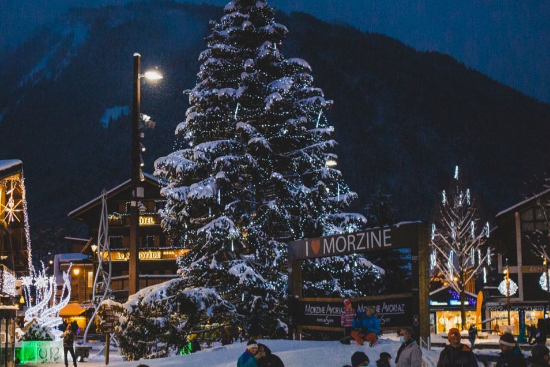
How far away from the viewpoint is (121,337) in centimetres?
2505

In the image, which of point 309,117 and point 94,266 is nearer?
point 309,117

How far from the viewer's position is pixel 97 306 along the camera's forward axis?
33.6 meters

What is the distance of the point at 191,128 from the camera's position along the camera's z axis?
2729 centimetres

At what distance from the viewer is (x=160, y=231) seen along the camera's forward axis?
2630 inches

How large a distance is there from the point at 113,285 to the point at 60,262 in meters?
7.29

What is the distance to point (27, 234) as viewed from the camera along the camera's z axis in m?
38.3

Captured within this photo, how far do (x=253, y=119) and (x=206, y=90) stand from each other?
1948 mm

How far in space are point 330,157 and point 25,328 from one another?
1691 centimetres

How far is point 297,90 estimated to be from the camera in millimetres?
27989

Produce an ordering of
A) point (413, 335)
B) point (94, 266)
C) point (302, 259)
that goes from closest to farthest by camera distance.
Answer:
point (413, 335), point (302, 259), point (94, 266)

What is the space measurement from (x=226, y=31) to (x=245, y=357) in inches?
677

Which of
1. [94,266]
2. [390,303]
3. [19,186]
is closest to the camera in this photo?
[390,303]

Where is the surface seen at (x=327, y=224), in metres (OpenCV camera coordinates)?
(1.85, 1.45, 27.34)

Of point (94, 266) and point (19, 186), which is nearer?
point (19, 186)

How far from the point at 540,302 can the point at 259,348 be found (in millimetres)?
47976

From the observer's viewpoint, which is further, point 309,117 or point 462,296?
point 462,296

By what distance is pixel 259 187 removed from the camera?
88.1 ft

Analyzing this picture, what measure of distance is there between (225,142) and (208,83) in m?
2.72

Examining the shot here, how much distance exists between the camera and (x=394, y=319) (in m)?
18.8

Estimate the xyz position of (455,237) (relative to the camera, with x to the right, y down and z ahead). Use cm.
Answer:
(1357, 406, 5862)

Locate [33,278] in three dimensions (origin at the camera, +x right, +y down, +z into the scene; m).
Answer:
(-12.24, 4.81, 39.20)

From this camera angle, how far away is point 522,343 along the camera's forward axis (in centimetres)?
3795
